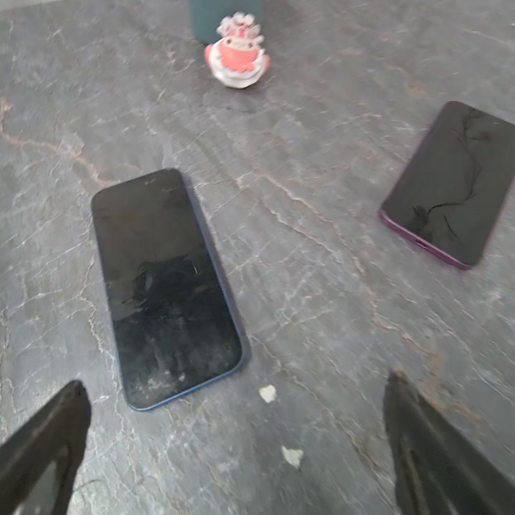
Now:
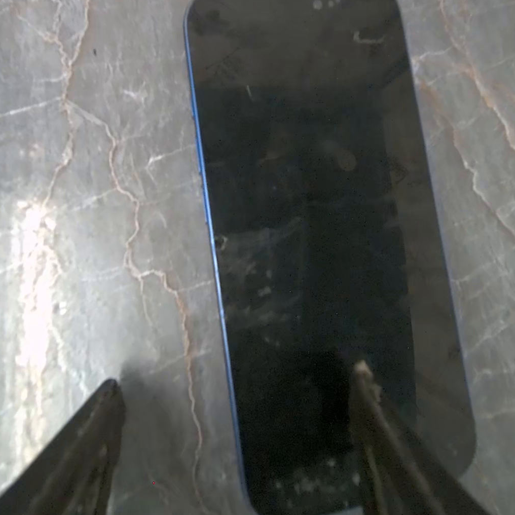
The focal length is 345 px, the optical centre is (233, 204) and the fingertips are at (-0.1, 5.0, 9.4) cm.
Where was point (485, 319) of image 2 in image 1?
[300, 273]
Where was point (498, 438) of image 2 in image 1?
[322, 326]
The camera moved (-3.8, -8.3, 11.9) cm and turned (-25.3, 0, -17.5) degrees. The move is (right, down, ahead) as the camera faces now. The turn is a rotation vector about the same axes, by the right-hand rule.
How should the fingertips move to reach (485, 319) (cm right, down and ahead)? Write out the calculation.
In image 1: (300, 273)
Lens distortion: small
Corrected for the turn = (300, 273) rotated by (25.3, 0, 17.5) degrees = (299, 138)
Shift in x = 299 - 485 = -186 px
Pixels from centre = 299 - 233 = 66 px
Depth = (focal length * move right - pixels from centre * move ahead) / shift = (345 * (-3.8) - 66 * 11.9) / (-186) = (-1311 - 785.4) / (-186) = -2096.4 / (-186) = 11.3 cm
Right of the camera ≈ 8.3 cm
Down from the camera ≈ 3.6 cm
From the fingertips = (right, down, depth) - fingertips = (8.3, 3.6, 11.3) - (-0.1, 5.0, 9.4) = (8.4, -1.4, 1.9) cm
Would the fingertips close on that exact spot? no
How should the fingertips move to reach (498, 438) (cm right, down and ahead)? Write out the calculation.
In image 1: (322, 326)
Lens distortion: small
Corrected for the turn = (322, 326) rotated by (25.3, 0, 17.5) degrees = (300, 191)
Shift in y = 191 - 438 = -247 px
Pixels from centre = 191 - 204 = -13 px
Depth = (focal length * move down - pixels from centre * move ahead) / shift = (345 * (-8.3) - (-13) * 11.9) / (-247) = (-2863.5 - (-154.7)) / (-247) = -2708.8 / (-247) = 11.0 cm
Right of the camera ≈ 8.5 cm
Down from the camera ≈ 7.1 cm
From the fingertips = (right, down, depth) - fingertips = (8.5, 7.1, 11.0) - (-0.1, 5.0, 9.4) = (8.6, 2.1, 1.6) cm
Would the fingertips close on that exact spot? no
